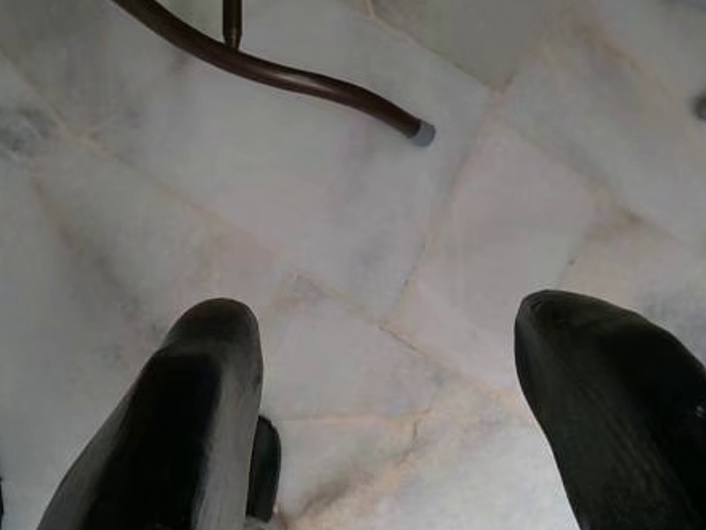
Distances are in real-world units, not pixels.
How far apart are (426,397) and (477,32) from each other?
1.341 feet

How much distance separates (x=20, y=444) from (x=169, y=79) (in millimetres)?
405

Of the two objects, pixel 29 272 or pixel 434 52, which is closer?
pixel 29 272

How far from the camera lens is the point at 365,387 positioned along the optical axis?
65.5 cm

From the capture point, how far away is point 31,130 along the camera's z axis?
2.218ft

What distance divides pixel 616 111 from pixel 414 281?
302 mm

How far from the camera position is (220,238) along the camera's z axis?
67.1 cm

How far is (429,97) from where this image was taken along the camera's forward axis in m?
0.72

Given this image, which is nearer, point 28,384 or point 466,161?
point 28,384

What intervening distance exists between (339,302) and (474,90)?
27.9 centimetres

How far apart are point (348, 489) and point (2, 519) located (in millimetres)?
337

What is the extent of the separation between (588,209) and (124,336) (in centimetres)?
50.6

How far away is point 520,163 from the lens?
2.338 ft

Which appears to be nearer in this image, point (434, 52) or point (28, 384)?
point (28, 384)

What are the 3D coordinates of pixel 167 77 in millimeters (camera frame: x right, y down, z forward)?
(-201, -202, 697)

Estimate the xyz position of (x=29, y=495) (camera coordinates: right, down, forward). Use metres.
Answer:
(-0.315, 0.224, 0.612)

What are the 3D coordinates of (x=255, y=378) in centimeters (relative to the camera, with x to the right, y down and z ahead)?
(-1.5, 1.8, 10.1)

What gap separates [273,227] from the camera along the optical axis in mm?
677

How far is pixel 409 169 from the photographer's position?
700mm

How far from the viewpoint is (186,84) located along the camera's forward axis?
0.70 metres

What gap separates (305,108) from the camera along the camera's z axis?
0.70 m
